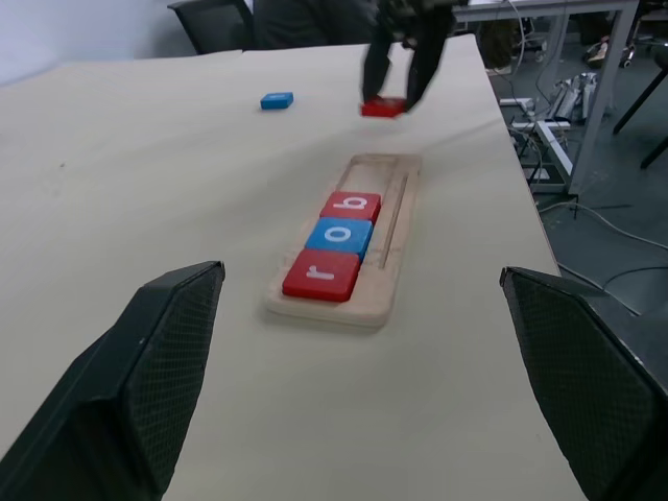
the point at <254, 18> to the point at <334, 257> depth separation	87.2 cm.
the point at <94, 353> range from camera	6.2 cm.
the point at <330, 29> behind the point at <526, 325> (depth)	85.5 cm.
